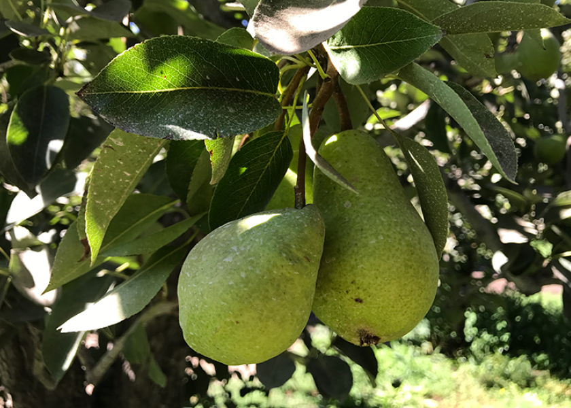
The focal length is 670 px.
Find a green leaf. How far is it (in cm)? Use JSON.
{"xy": [185, 90], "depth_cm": 30.5}
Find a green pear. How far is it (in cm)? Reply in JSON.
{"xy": [370, 246], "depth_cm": 31.2}
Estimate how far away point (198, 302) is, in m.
0.297
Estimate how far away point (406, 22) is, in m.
0.290
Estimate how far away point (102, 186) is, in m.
0.354
